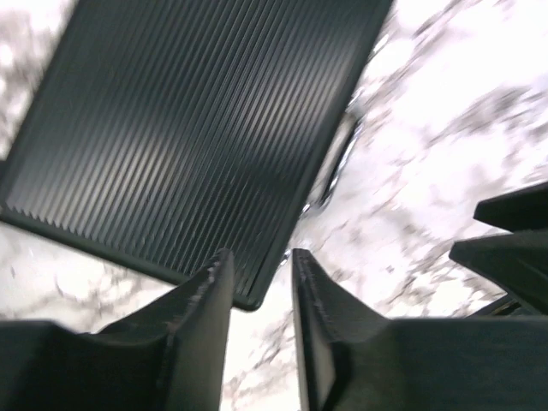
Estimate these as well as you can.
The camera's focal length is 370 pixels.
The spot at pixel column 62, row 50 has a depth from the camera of 25 centimeters.
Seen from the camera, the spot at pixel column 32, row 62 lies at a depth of 30 centimeters.
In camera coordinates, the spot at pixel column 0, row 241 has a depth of 30 centimeters.
